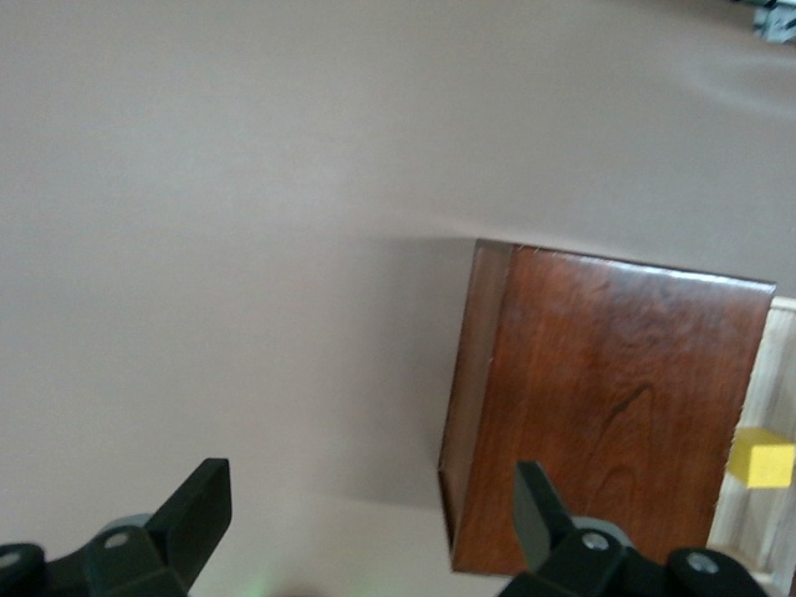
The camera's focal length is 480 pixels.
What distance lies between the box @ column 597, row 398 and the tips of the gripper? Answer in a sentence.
From the end effector fingertips to the box @ column 597, row 398 it is 36.6 centimeters.

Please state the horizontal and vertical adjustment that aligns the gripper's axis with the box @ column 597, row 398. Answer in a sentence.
The alignment correction needed for the box @ column 597, row 398 in the gripper's own frame is 20.1 centimeters right and 5.7 centimeters down.

